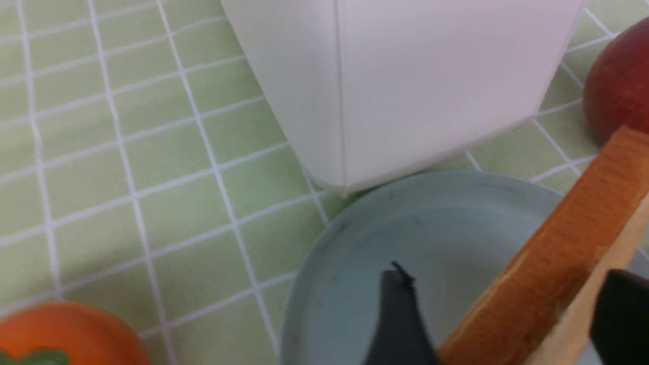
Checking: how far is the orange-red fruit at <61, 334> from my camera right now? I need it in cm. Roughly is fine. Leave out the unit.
18

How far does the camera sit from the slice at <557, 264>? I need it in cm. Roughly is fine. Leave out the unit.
12

